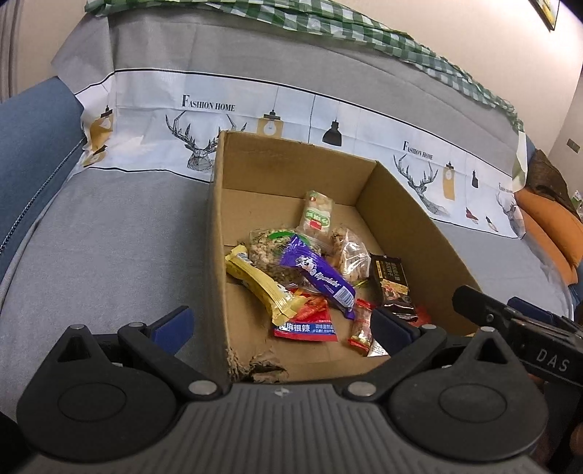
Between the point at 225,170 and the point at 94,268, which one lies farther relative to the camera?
the point at 225,170

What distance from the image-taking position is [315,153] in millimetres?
420

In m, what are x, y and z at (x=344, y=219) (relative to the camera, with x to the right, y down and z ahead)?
(0.109, -0.044, 0.472)

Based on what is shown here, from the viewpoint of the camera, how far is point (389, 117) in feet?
2.22

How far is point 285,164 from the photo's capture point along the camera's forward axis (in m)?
0.43

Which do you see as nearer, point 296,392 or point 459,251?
point 296,392

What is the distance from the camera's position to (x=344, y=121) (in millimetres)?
653

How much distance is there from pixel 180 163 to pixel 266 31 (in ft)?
1.22

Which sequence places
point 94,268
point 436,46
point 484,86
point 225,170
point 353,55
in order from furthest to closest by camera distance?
point 484,86
point 436,46
point 353,55
point 225,170
point 94,268

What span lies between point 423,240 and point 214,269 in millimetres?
293

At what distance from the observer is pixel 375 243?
445mm

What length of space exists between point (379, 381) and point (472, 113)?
42.19 inches

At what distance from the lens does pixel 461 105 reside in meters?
0.70

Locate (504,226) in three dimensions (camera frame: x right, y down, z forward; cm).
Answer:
(91.8, -7.4, 84.5)

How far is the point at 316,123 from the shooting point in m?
0.64

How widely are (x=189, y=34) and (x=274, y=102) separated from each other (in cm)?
27.0

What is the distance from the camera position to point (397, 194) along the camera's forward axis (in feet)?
1.34

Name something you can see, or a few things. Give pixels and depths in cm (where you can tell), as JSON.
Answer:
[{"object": "purple Alpenliebe bar", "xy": [321, 279], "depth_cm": 29.1}, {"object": "grey cloth", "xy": [109, 237], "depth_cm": 32.3}, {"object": "black chocolate packet", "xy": [394, 284], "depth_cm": 33.3}, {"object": "red spicy-snack pouch", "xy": [308, 321], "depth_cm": 28.0}, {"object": "blue cushion", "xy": [32, 145]}, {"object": "yellow bar", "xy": [262, 287], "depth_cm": 27.3}]
